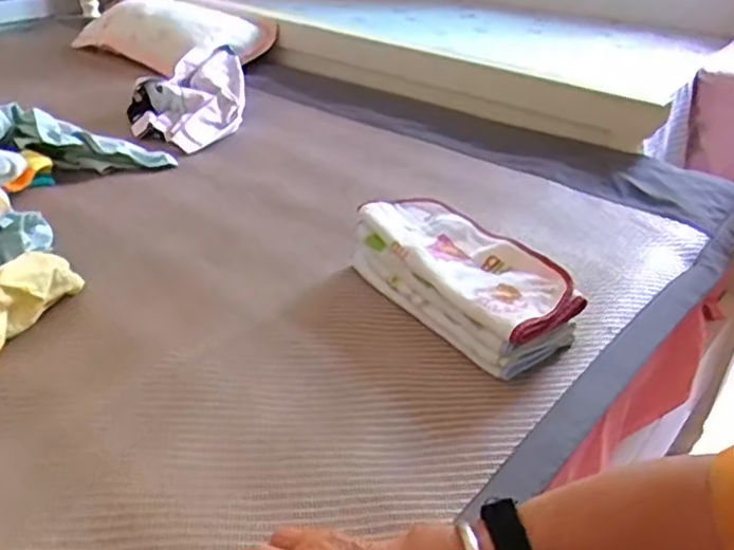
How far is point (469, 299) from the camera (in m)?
0.704
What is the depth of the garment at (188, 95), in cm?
119.8
